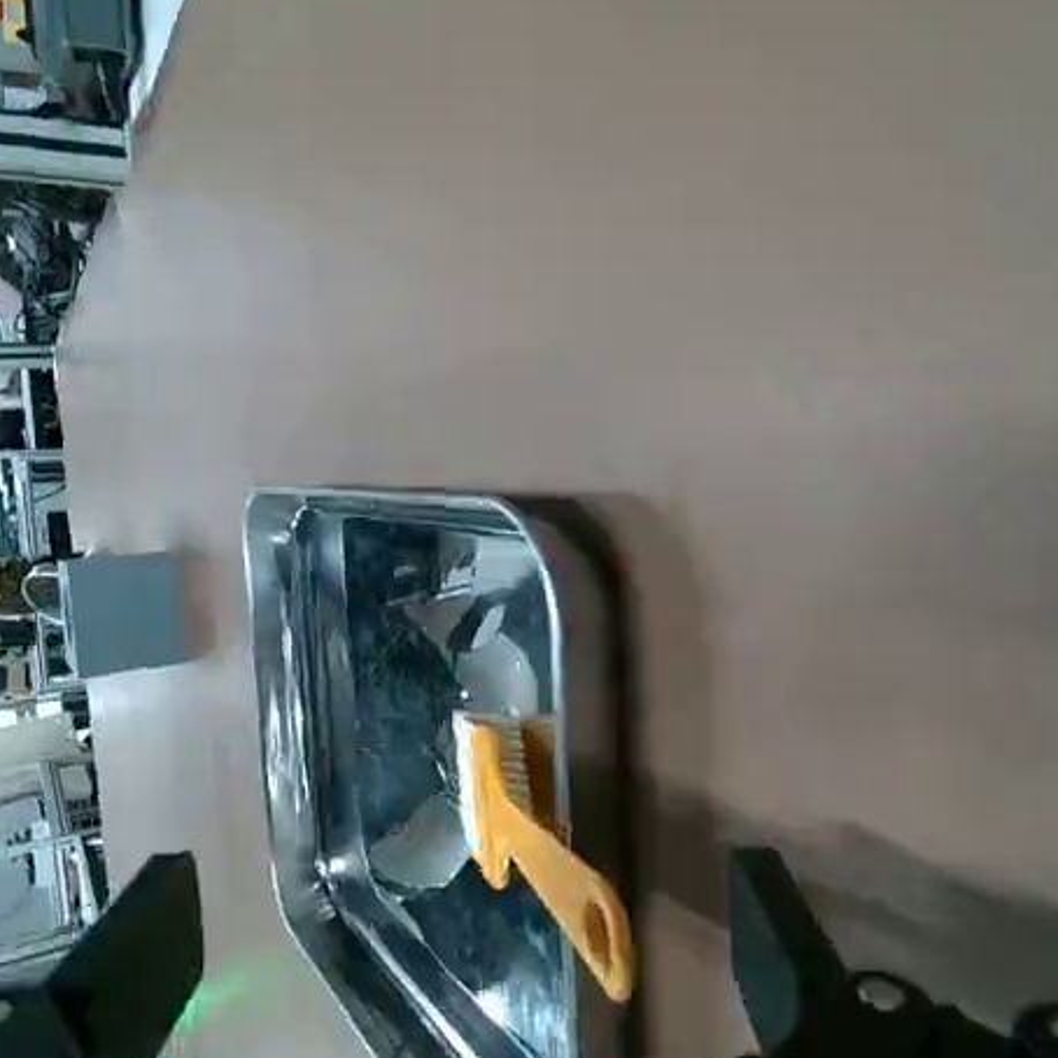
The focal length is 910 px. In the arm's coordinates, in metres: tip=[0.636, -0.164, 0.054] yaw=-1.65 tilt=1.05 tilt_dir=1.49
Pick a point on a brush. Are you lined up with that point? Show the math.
Brush: at (525, 842)
Spot straight below the gripper: (718, 789)
Offset right in the image ≈ -0.042 m
Offset up in the image ≈ -0.023 m
Image right, in the arm's axes = (cos(yaw), sin(yaw)) = (cos(-1.65), sin(-1.65)) = (-0.079, -0.997)
Image up, in the arm's axes = (-sin(yaw), cos(yaw)) = (0.997, -0.079)
Move = offset right × image right + offset up × image up = -0.042 × (-0.079, -0.997) + (-0.023) × (0.997, -0.079) = (-0.020, 0.044) m
Target = tip + move = (0.636, -0.164) + (-0.020, 0.044) = (0.616, -0.120) m
Distance to move = √((-0.020)² + 0.044²) = 0.048 m
Lined up (within 0.02 m)? 0.048 ≥ 0.02, so no
